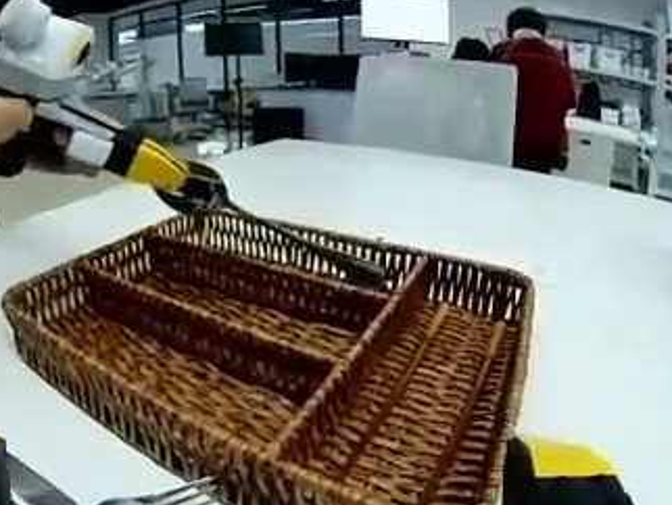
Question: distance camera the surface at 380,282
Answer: roughly 38.5 centimetres

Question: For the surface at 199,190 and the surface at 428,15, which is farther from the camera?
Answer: the surface at 428,15

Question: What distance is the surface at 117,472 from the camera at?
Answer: roughly 20.0 centimetres

